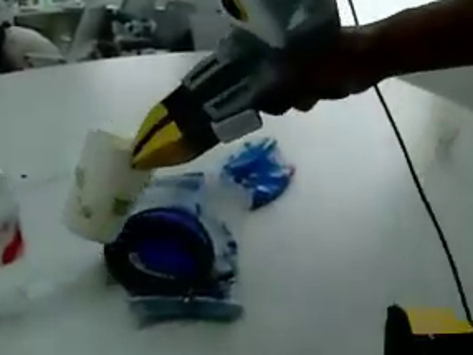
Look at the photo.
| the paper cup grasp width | 58 mm |
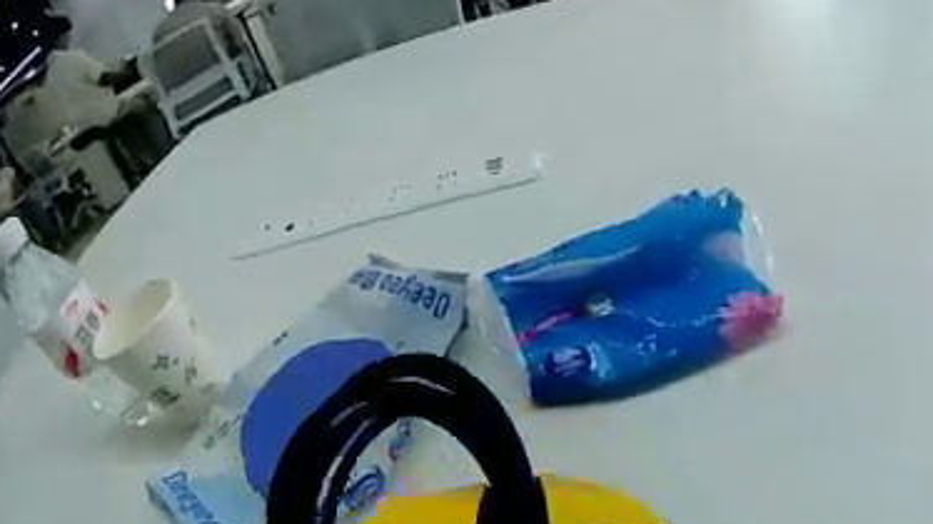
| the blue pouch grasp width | 84 mm |
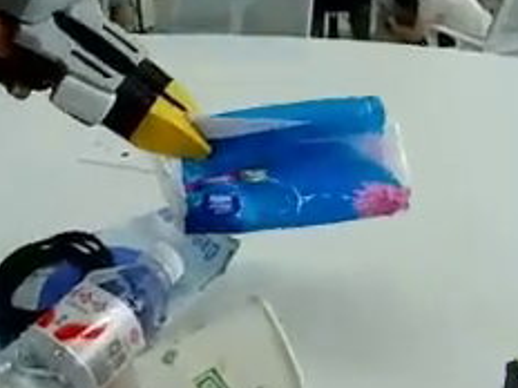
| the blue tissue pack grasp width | 75 mm |
